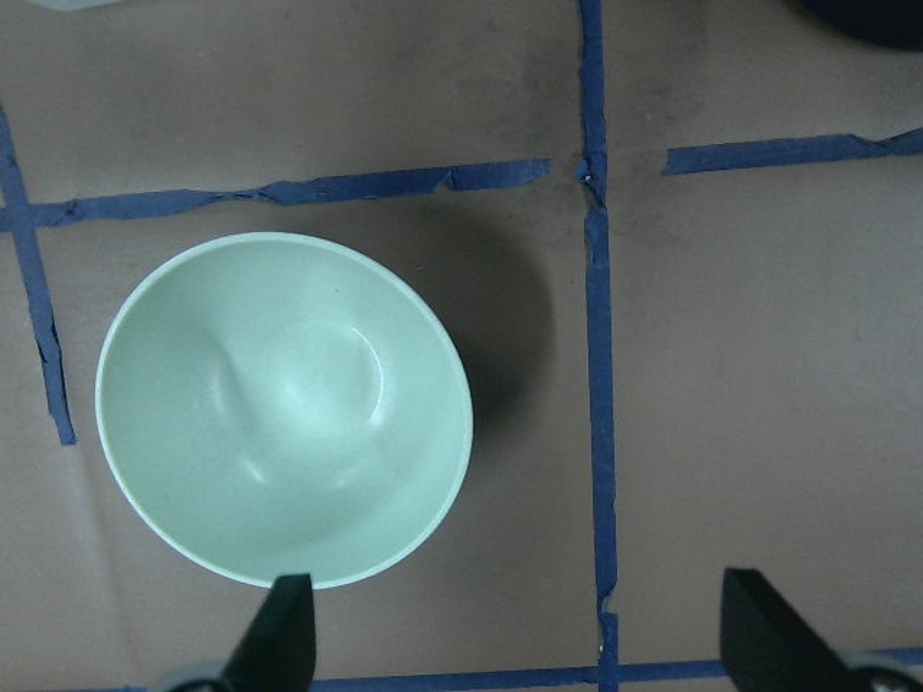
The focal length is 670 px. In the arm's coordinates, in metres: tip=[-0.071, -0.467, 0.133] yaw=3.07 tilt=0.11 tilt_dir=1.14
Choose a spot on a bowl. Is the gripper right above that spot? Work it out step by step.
Bowl: pixel (283, 397)
Going straight down, the gripper lands at: (504, 421)
Offset right in the picture ≈ -0.096 m
Offset up in the picture ≈ 0.012 m
Picture right, in the arm's axes = (cos(yaw), sin(yaw)) = (cos(3.07), sin(3.07)) = (-0.997, 0.072)
Picture up, in the arm's axes = (-sin(yaw), cos(yaw)) = (-0.072, -0.997)
Move = offset right · picture right + offset up · picture up = -0.096 · (-0.997, 0.072) + 0.012 · (-0.072, -0.997) = (0.095, -0.019) m
Goal = tip + move = (-0.071, -0.467) + (0.095, -0.019) = (0.024, -0.486) m
Distance to move = √(0.095² + (-0.019)²) = 0.097 m
Lined up (within 0.02 m)? 0.097 ≥ 0.02, so no
